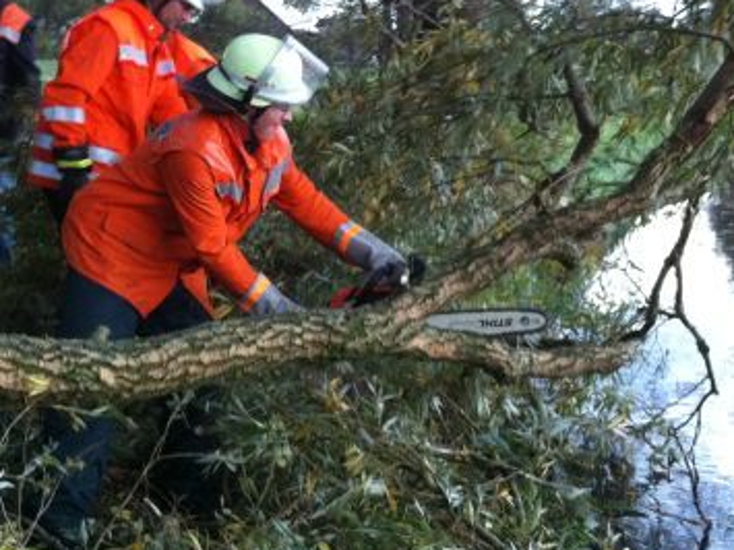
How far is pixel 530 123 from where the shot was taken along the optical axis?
4.94m

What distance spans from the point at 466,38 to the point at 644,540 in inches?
84.9

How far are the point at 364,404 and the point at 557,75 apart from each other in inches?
58.8

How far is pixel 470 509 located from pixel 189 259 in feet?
3.78

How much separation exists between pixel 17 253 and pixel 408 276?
185 cm

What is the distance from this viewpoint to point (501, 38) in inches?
189

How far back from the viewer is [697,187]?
4.60m

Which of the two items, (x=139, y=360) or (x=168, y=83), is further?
(x=168, y=83)

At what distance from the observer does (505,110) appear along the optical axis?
4822 millimetres

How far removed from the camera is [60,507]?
11.6 ft

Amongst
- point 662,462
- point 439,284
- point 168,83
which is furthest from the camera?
point 662,462

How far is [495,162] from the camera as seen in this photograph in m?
5.13

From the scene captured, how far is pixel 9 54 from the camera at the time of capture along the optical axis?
17.3 ft

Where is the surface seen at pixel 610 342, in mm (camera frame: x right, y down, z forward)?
(880, 239, 4552)

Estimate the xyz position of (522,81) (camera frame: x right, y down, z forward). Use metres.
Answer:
(0.59, -0.74, 4.65)

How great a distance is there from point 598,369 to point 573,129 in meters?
1.25

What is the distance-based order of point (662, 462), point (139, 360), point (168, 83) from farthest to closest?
point (662, 462) > point (168, 83) > point (139, 360)

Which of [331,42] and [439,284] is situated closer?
[439,284]

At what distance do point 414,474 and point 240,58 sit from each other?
1.45m

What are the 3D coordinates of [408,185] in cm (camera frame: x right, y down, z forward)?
(17, -38, 508)

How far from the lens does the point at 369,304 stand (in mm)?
3746

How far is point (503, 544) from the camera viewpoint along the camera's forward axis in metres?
3.66

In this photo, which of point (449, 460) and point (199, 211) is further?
point (449, 460)
